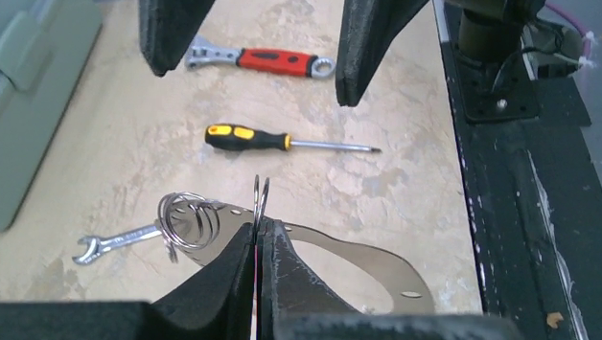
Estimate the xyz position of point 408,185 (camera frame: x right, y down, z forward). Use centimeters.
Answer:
(10.8, 1.5, 41.9)

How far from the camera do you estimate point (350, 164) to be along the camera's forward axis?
445 millimetres

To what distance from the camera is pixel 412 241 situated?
38.8 cm

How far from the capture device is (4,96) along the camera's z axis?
46.5 cm

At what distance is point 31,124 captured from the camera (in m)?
0.51

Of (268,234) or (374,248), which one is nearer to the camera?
(268,234)

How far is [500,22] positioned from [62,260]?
20.59 inches

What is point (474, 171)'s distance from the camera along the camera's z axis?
0.41 m

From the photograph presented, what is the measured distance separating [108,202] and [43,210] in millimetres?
91

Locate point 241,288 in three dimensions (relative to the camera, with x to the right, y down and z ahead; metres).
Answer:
(-0.013, 0.026, 0.091)

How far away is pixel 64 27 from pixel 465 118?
0.55 meters

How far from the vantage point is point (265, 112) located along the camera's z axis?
0.51 m

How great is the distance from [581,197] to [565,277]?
3.05 inches

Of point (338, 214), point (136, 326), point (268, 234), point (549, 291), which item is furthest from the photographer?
point (338, 214)

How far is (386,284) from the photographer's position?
373 millimetres

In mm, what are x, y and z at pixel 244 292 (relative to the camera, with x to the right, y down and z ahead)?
(-13, 28, 95)

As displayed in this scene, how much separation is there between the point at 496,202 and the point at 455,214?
0.04 metres

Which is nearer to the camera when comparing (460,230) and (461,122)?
(460,230)

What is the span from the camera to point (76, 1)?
603 millimetres

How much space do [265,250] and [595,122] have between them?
422mm

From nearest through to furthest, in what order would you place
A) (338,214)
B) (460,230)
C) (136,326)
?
(136,326), (460,230), (338,214)

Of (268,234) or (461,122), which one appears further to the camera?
(461,122)

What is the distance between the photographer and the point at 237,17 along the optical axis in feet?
2.04
